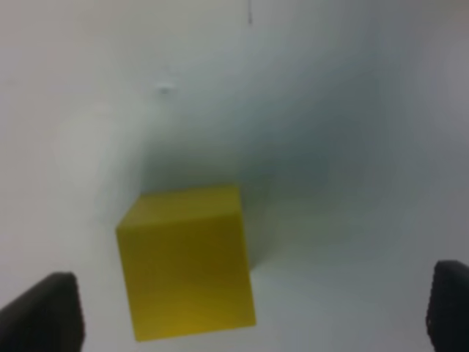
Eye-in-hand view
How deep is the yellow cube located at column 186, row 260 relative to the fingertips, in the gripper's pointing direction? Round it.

About 0.02 m

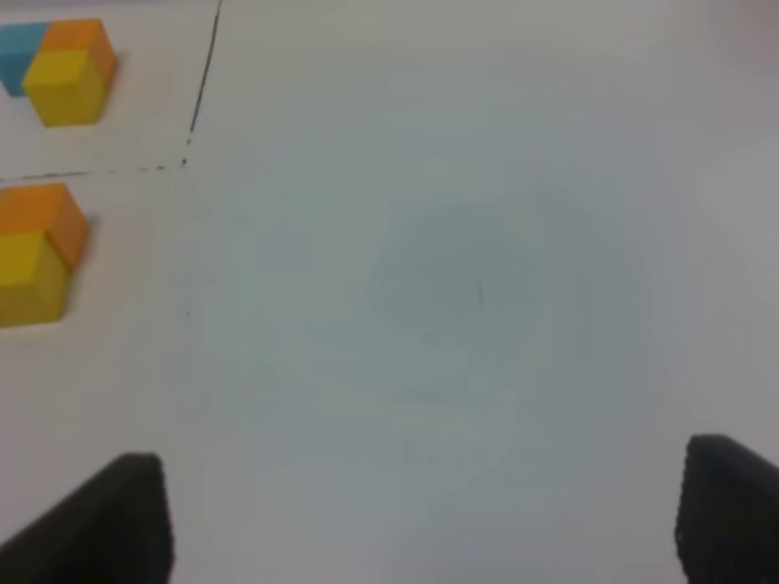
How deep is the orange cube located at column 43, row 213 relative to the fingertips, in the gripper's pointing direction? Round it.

About 0.34 m

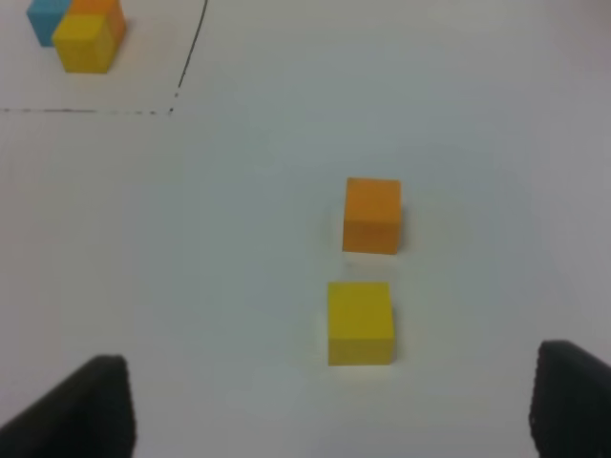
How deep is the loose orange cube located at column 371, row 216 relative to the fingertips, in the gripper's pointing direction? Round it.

About 0.28 m

